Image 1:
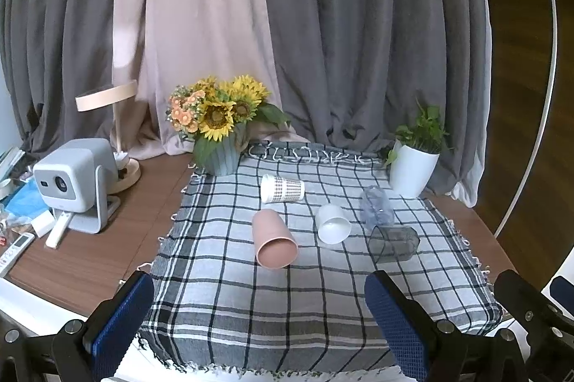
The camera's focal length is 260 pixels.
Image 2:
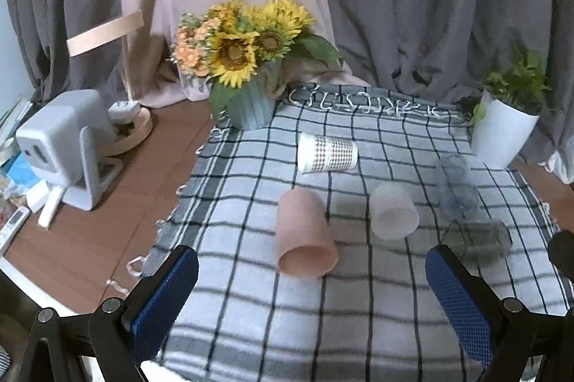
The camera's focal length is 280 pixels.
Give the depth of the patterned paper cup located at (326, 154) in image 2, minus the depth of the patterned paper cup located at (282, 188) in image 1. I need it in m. -0.137
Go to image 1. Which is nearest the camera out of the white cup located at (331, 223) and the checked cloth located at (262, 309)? checked cloth
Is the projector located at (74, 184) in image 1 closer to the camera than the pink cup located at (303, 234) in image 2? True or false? False
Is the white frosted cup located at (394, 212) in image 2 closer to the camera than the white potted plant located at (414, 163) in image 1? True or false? True
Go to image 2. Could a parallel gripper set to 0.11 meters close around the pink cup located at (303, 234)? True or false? True
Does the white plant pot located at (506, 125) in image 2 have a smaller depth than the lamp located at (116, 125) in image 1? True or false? True
